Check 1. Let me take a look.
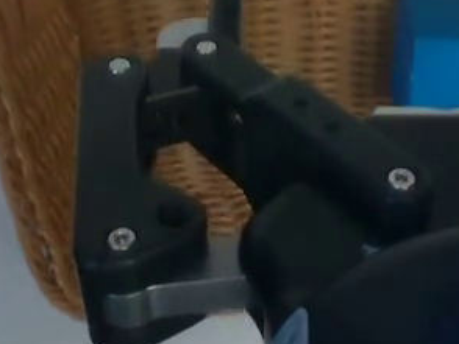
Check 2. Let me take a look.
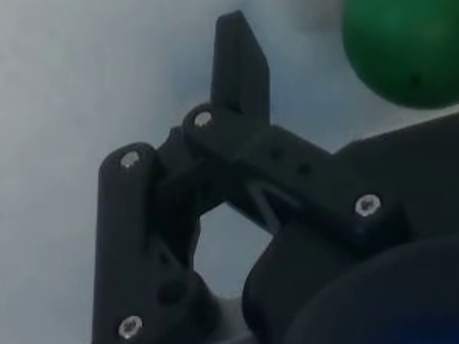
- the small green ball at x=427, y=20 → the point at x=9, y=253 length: 20.5 centimetres
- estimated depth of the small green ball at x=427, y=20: 21.9 centimetres
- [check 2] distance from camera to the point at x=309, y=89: 28.9 centimetres
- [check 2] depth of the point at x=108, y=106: 30.5 centimetres
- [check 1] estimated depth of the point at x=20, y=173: 39.0 centimetres
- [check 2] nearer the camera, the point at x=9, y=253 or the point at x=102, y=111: the point at x=102, y=111
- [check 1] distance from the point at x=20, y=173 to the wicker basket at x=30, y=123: 2.1 centimetres
